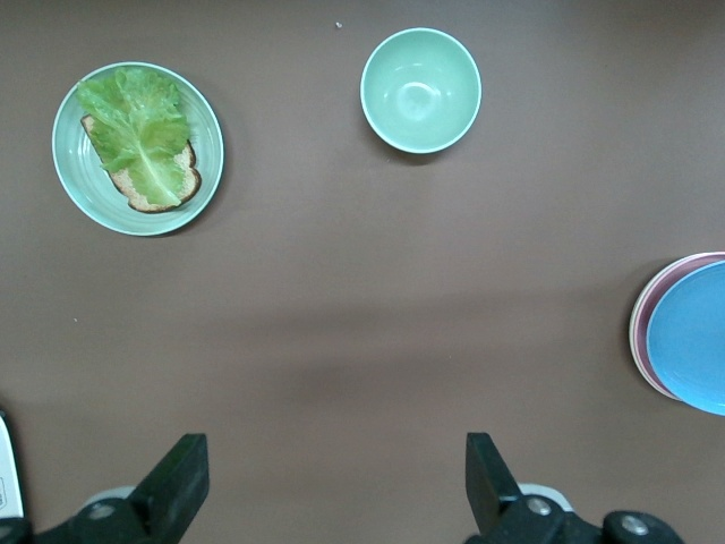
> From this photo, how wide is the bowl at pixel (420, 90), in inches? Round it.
roughly 5 inches
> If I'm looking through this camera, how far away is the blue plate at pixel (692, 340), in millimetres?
Roughly 577 millimetres.
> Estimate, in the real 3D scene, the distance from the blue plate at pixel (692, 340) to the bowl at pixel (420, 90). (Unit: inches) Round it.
Straight line: 19 inches.
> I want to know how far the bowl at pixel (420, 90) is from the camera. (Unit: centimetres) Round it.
52 centimetres, roughly.
